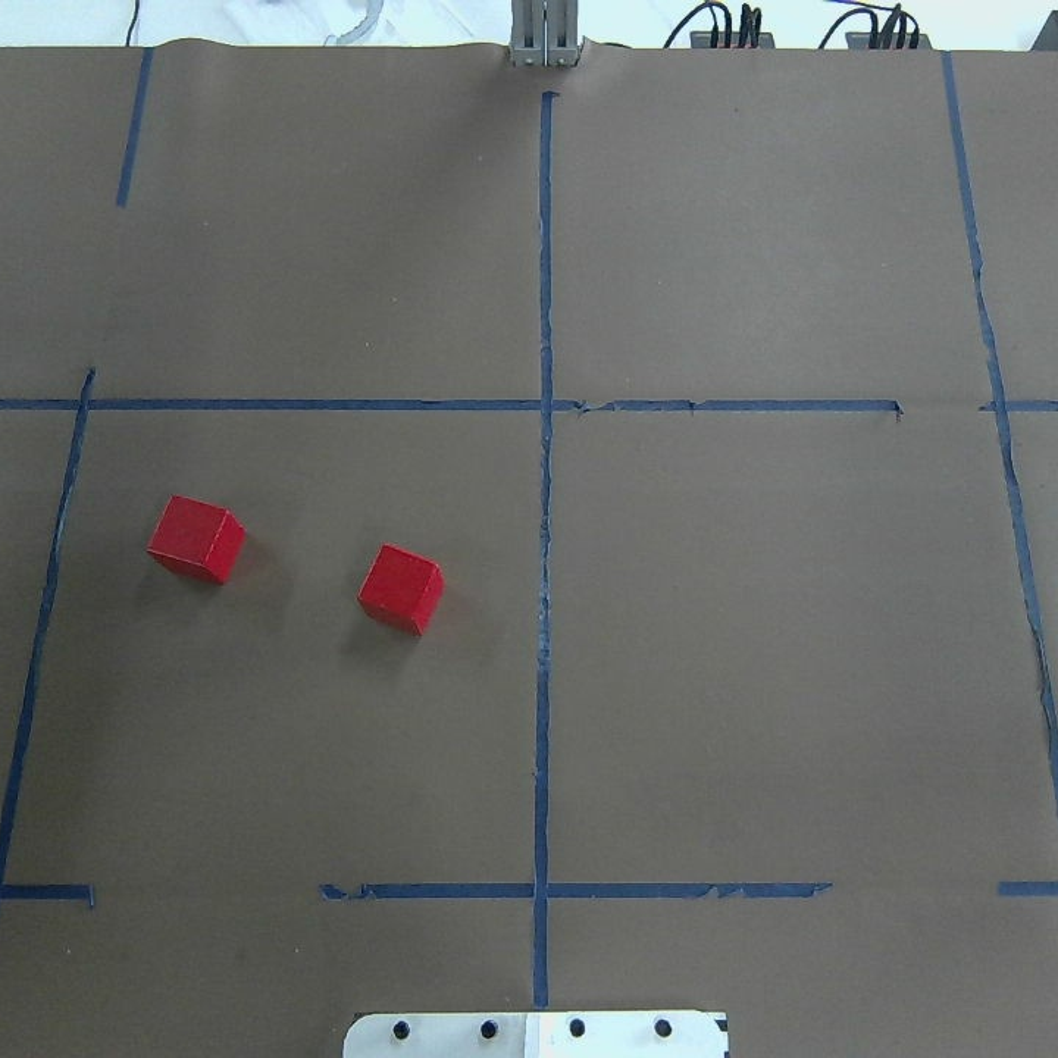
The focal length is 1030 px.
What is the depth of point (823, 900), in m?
0.758
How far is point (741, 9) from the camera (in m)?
1.118
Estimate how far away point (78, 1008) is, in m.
0.725
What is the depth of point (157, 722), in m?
0.796
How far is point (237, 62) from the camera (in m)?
1.028
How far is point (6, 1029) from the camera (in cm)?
71.7
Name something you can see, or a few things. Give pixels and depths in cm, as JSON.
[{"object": "aluminium frame post", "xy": [544, 33], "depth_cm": 99.3}]
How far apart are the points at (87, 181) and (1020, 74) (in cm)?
92.1
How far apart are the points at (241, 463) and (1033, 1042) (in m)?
0.751
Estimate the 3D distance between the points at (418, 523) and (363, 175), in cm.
36.3
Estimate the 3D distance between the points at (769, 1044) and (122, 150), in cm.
95.7
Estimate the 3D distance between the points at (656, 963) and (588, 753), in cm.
15.6
